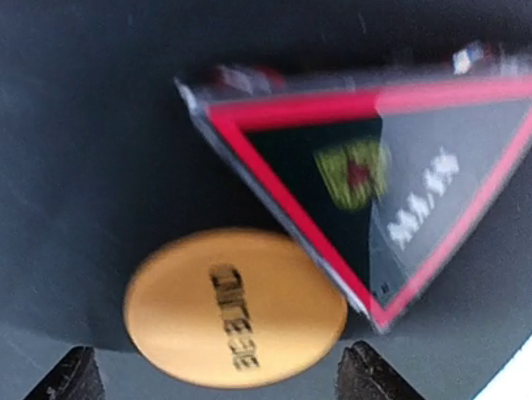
How far are the tips of the gripper jaws from the triangle? That's about 59 millimeters.
